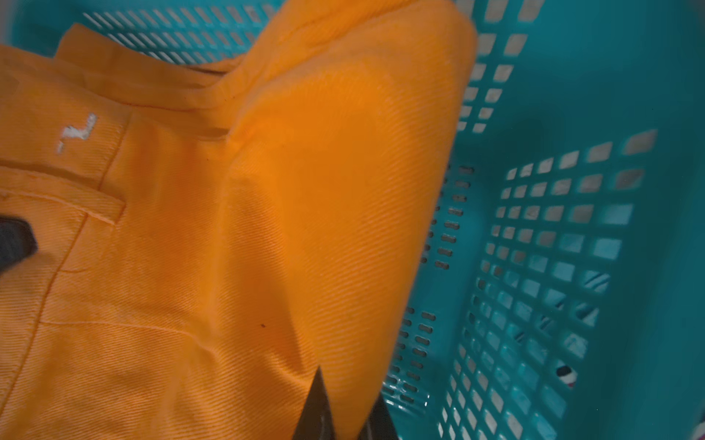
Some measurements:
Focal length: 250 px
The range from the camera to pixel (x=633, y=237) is 8 centimeters.
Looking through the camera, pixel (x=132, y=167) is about 16 centimeters away.
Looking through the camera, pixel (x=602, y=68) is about 8 centimeters away.
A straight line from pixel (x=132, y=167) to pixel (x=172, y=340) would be 10 centimeters long.
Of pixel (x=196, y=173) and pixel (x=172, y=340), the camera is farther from pixel (x=196, y=173).
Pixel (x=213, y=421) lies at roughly 11 centimeters from the camera.
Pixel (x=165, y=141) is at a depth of 17 centimeters.
